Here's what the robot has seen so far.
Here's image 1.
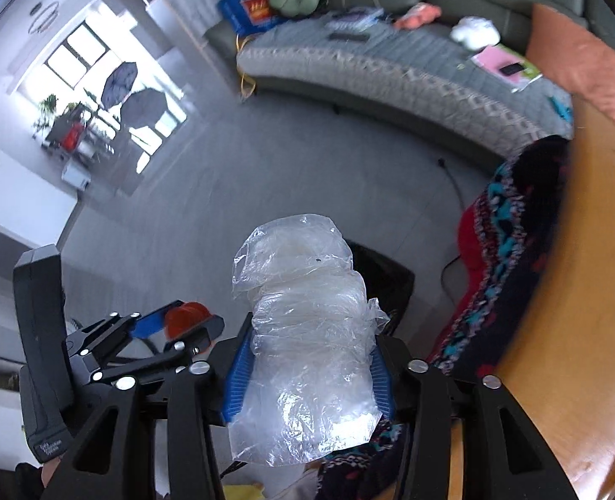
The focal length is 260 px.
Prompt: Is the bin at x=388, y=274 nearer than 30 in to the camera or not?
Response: yes

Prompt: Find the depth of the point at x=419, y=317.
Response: 30.2 in

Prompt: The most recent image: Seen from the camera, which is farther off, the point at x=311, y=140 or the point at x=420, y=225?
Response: the point at x=311, y=140

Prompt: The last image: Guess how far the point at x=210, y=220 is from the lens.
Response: 47.6 in

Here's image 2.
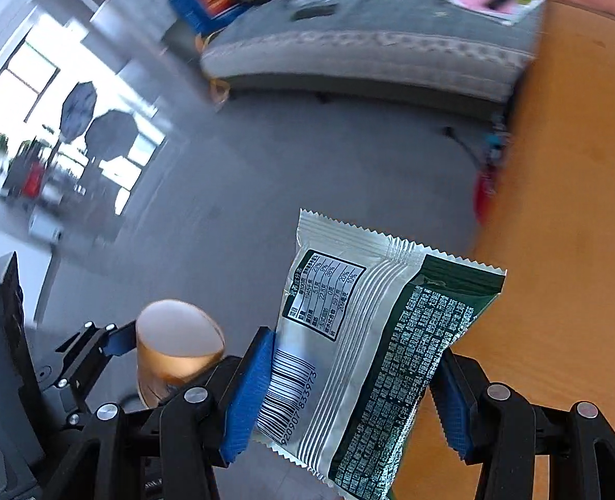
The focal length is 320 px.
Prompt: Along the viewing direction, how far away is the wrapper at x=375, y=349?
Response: 3.7 in

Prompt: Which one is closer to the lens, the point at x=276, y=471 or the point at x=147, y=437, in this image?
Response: the point at x=147, y=437

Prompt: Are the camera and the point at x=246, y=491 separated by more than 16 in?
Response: yes

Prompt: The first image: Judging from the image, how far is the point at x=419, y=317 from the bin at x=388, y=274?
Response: 10.7 in

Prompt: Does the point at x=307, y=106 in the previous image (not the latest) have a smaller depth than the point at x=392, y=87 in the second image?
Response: no

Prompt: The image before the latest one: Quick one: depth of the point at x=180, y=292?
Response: 44.1 in

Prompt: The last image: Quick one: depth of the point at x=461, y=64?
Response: 23.7 in

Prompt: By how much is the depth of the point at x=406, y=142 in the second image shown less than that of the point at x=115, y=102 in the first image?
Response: 60.8 in

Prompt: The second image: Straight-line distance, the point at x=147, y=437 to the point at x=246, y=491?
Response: 45.4 in

